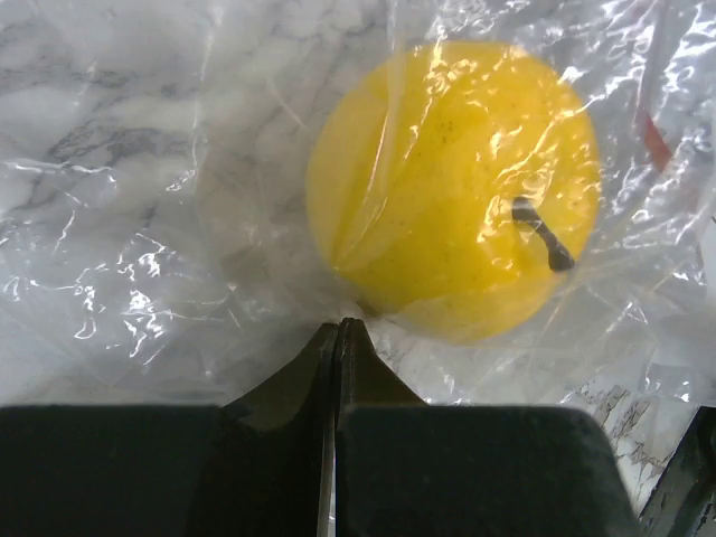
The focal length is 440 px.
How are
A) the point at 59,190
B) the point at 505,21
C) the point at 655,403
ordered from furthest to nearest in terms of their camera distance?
the point at 655,403, the point at 505,21, the point at 59,190

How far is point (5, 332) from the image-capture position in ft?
0.338

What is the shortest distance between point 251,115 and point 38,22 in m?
0.055

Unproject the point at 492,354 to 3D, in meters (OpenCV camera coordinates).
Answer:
(0.060, 0.037, 0.201)

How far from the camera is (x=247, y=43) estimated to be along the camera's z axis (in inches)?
5.38

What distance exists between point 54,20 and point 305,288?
9.8 centimetres

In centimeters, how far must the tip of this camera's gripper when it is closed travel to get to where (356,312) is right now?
1.2

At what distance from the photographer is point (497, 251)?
0.381ft

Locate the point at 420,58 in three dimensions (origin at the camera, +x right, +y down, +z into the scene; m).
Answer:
(0.016, -0.058, 0.117)

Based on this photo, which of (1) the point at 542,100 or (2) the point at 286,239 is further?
(2) the point at 286,239

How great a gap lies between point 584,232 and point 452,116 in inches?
2.03

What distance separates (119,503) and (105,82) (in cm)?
12.0

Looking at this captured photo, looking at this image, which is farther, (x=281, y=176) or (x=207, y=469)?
(x=281, y=176)

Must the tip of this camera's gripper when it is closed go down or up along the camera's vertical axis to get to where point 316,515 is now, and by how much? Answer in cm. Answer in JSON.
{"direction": "down", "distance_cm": 2.1}

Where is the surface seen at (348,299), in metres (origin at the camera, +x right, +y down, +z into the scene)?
(-0.005, 0.009, 0.157)

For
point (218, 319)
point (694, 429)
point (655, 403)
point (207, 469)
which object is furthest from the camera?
point (694, 429)

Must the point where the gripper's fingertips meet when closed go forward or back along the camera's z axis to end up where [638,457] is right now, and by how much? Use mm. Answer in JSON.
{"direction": "forward", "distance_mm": 131}

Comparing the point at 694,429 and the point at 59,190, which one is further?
the point at 694,429

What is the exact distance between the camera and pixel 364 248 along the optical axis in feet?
0.405

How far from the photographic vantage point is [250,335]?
13.7cm

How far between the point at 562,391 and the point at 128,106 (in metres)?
0.231

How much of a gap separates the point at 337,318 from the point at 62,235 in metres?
0.085

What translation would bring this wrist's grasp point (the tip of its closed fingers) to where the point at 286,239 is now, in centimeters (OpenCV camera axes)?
(-1.7, -3.0, -0.5)

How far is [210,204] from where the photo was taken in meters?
0.130

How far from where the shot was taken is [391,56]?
16.9cm

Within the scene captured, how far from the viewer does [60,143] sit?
10.9 cm

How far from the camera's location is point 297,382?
3.52 inches
